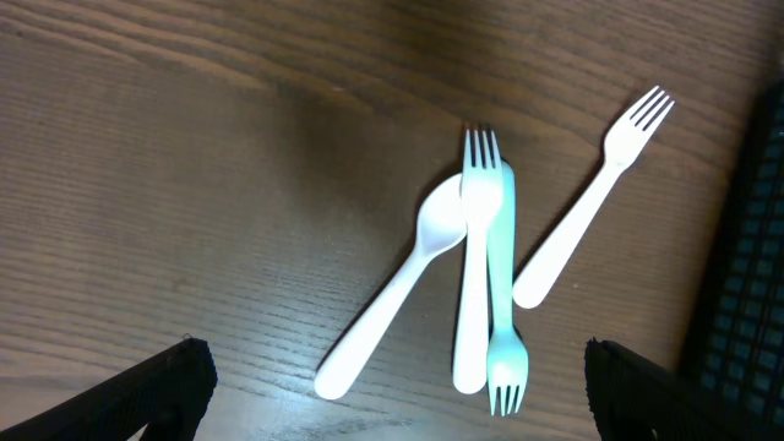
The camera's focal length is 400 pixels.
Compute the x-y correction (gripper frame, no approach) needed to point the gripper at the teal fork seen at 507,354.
It's 0.069 meters right and 0.107 meters down.
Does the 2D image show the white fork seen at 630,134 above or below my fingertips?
The white fork seen at 630,134 appears above the fingertips in the 2D image.
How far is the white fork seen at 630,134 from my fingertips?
That's about 0.237 meters.
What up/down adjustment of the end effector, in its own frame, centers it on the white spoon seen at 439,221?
Move 0.032 meters down.
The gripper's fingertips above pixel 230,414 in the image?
Yes.
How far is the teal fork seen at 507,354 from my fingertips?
That's about 0.168 meters.
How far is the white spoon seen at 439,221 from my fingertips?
That's about 0.149 meters.
